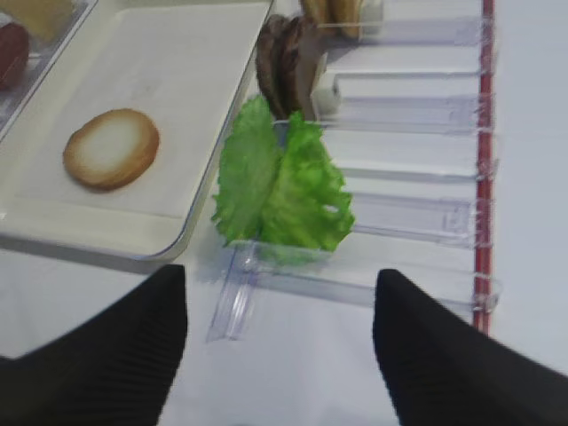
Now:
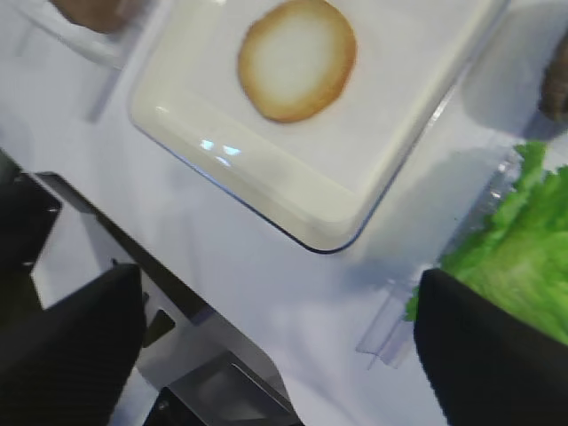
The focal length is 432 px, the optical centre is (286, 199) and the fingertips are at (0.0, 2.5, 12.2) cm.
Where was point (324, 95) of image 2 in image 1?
[138, 157]
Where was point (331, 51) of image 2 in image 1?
[138, 132]
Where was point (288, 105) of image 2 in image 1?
[111, 171]
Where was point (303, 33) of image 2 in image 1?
[117, 128]
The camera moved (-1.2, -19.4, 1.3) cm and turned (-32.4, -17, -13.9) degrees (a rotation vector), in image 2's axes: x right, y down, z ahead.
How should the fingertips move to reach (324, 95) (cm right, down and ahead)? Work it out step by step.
In image 1: (138, 157)
Lens distortion: small
With the camera's turn undone = (138, 157) rotated by (32.4, 17, 13.9) degrees = (305, -155)
Shift in y = -155 - 95 = -250 px
Pixels from centre = -155 - 199 = -354 px
Depth = (focal length * move down - pixels from centre * move ahead) / shift = (432 * (-19.4) - (-354) * 1.3) / (-250) = (-8380.8 - (-460.2)) / (-250) = -7920.6 / (-250) = 31.7 cm
Right of the camera = (x - centre x) * depth / focal length = (324 - 286) * 31.7 / 432 = 2.8 cm
Down from the camera = (y - centre y) * depth / focal length = (95 - 199) * 31.7 / 432 = -7.6 cm
Offset = (right, down, depth) - fingertips = (2.8, -7.6, 31.7) - (0.0, 2.5, 12.2) = (2.8, -10.1, 19.5) cm
Is that point where the fingertips would close? no
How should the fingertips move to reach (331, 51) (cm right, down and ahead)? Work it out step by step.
In image 1: (138, 132)
Lens distortion: small
With the camera's turn undone = (138, 132) rotated by (32.4, 17, 13.9) degrees = (310, -195)
Shift in y = -195 - 51 = -246 px
Pixels from centre = -195 - 199 = -394 px
Depth = (focal length * move down - pixels from centre * move ahead) / shift = (432 * (-19.4) - (-394) * 1.3) / (-246) = (-8380.8 - (-512.2)) / (-246) = -7868.6 / (-246) = 32.0 cm
Right of the camera = (x - centre x) * depth / focal length = (331 - 286) * 32.0 / 432 = 3.3 cm
Down from the camera = (y - centre y) * depth / focal length = (51 - 199) * 32.0 / 432 = -11.0 cm
Offset = (right, down, depth) - fingertips = (3.3, -11.0, 32.0) - (0.0, 2.5, 12.2) = (3.3, -13.5, 19.8) cm
Is that point where the fingertips would close? no
